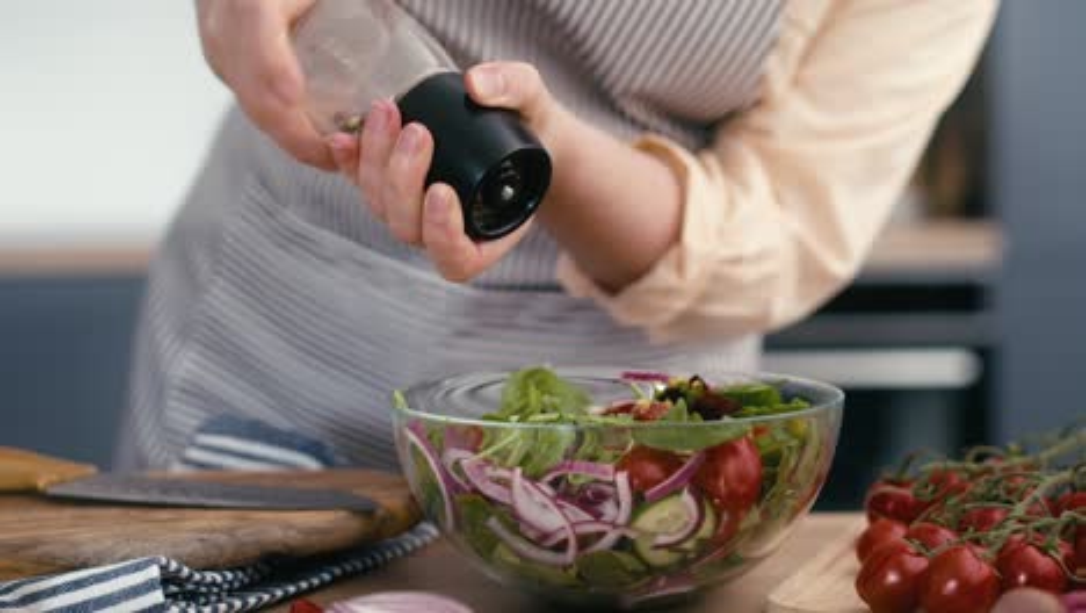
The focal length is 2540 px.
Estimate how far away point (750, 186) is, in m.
1.69
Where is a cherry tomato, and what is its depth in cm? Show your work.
Pixel: (732, 474)
Edges: (727, 507), (736, 440)
Span in the image = √((736 − 727)² + (507 − 440)²) = 68 px
Actual span ≈ 3.4 cm
Depth = focal length × actual span ÷ span in the image = 2540 × 3.4 ÷ 68 = 127.0 cm
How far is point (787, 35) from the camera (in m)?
1.70
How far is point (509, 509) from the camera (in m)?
1.27
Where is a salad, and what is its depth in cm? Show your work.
Pixel: (620, 479)
Edges: (416, 488), (824, 470)
Span in the image = √((824 − 416)² + (488 − 470)²) = 408 px
Actual span ≈ 20.5 cm
Depth = focal length × actual span ÷ span in the image = 2540 × 20.5 ÷ 408 = 127.6 cm
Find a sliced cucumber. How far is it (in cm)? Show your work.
Pixel: (667, 525)
Edges: (634, 546), (711, 511)
Span in the image = √((711 − 634)² + (546 − 511)²) = 85 px
Actual span ≈ 4.2 cm
Depth = focal length × actual span ÷ span in the image = 2540 × 4.2 ÷ 85 = 125.5 cm
